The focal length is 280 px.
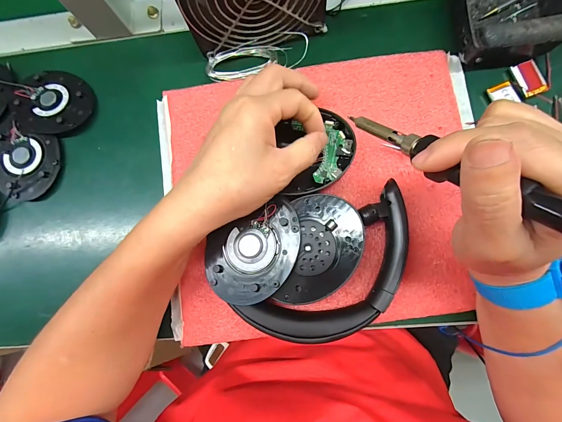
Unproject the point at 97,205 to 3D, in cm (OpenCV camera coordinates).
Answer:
(-17.6, -0.5, 27.1)

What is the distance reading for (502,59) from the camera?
258 millimetres

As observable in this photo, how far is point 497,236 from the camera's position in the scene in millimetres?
123

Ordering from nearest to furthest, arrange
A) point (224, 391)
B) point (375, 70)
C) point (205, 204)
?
point (205, 204) < point (224, 391) < point (375, 70)

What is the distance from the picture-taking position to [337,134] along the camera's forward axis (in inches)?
9.31

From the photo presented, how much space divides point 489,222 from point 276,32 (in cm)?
24.0

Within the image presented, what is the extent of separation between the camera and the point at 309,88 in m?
0.229

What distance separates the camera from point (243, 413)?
202mm

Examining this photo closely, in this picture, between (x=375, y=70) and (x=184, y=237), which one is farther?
(x=375, y=70)

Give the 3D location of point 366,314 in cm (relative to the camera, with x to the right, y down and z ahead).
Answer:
(6.2, 7.5, 20.6)

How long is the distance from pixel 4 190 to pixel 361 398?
0.369 m

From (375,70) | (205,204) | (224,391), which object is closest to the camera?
(205,204)

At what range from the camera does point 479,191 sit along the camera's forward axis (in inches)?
4.56

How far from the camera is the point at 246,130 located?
174mm

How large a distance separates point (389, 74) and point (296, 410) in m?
0.287

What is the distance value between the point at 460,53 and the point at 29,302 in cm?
46.5

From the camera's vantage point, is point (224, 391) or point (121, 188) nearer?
point (224, 391)

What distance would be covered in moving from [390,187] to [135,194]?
0.750 ft

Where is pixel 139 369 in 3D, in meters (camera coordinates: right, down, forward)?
(-0.113, 0.126, 0.227)

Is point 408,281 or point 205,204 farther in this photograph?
point 408,281

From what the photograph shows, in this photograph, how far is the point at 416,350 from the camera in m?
0.353

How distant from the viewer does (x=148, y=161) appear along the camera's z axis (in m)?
0.274

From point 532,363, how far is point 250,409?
193mm
